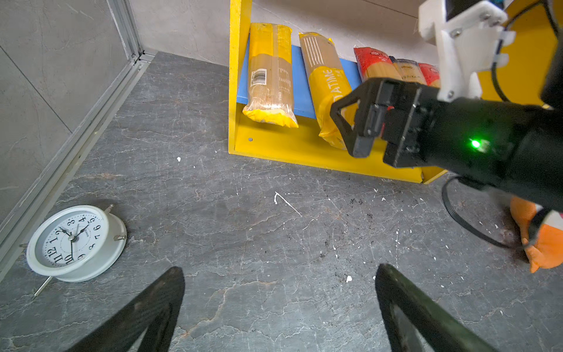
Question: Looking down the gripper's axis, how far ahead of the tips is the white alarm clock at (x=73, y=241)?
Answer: Roughly 0.127 m.

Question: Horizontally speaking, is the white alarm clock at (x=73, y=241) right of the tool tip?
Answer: no

